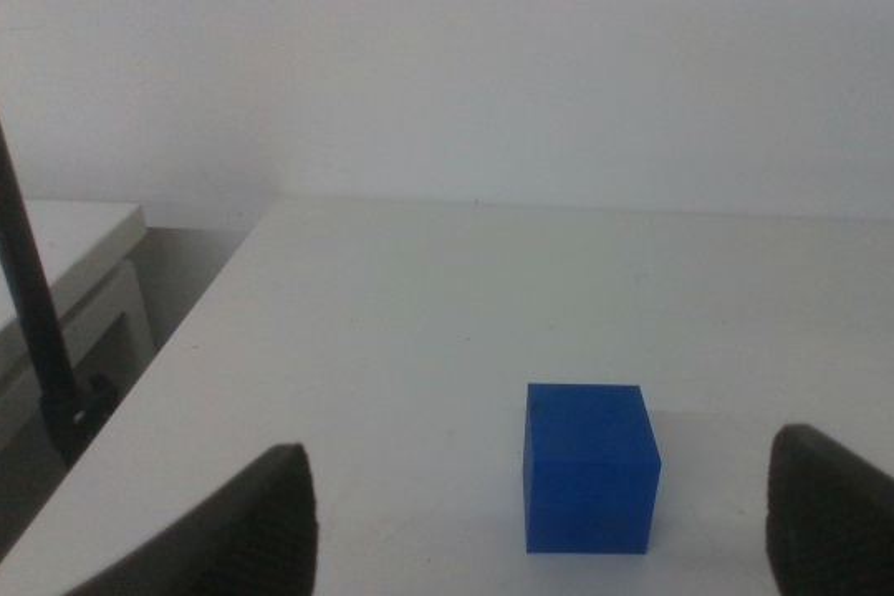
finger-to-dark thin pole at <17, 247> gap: 41.8 centimeters
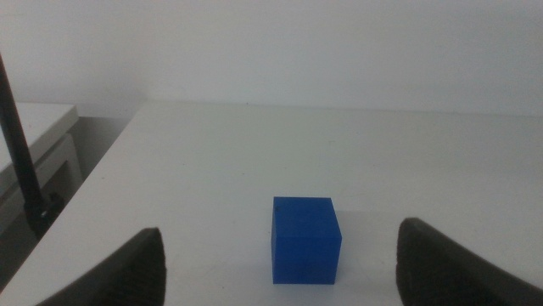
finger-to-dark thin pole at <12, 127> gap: 41.9 centimeters
